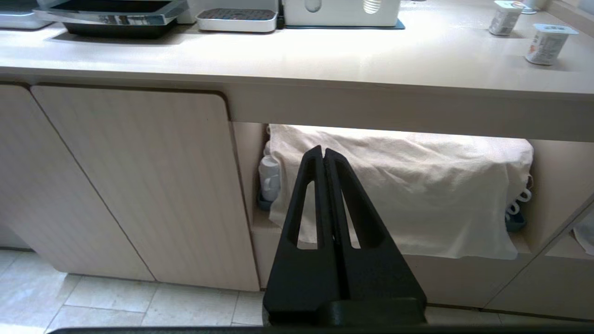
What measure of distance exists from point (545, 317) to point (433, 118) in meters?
1.03

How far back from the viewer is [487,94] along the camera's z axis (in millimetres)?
521

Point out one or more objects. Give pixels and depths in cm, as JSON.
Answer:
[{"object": "cabinet door", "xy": [134, 185], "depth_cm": 77.6}]

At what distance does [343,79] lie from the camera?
534mm

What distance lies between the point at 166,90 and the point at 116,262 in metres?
0.82

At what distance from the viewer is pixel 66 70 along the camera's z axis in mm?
569

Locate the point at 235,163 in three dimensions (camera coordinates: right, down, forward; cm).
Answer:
(-14.2, -1.6, 68.5)

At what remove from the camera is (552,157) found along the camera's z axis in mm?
783

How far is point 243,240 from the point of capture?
2.941 ft

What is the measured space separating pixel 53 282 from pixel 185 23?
1.17 meters

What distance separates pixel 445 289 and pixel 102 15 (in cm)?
123.7

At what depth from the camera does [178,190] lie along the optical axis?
2.533ft

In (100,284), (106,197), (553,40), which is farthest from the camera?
(100,284)

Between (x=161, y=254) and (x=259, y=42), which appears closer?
(x=259, y=42)

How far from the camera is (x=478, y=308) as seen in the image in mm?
1105

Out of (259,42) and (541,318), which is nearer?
(259,42)

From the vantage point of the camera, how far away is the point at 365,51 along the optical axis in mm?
633

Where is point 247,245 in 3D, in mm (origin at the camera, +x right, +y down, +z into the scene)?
(-154, 225, 915)
